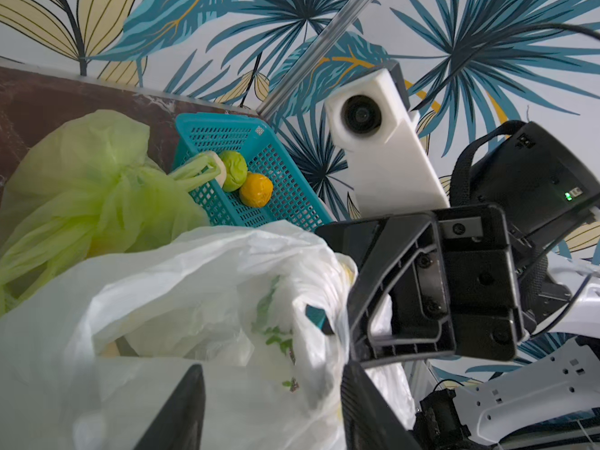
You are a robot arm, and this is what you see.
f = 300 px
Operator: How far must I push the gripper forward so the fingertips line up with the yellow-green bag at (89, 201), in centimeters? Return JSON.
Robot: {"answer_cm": 17.0}
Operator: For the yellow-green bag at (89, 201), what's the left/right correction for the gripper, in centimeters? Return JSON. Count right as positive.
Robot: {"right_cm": -15.8}
